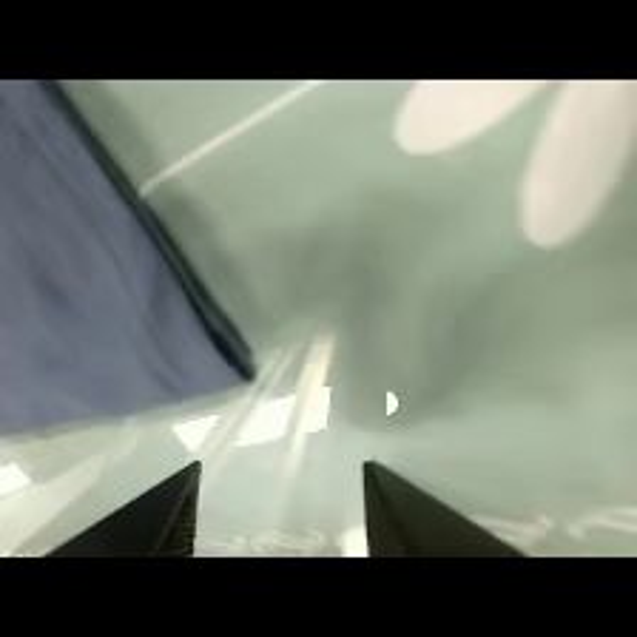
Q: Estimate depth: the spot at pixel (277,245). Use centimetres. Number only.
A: 16.3
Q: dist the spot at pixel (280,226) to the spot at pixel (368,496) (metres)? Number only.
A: 0.082
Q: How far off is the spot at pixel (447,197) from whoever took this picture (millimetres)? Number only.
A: 138
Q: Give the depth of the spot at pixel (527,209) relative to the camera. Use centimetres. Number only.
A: 13.2
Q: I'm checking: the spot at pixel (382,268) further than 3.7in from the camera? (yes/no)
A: yes
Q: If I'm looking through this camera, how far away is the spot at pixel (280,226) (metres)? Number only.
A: 0.159
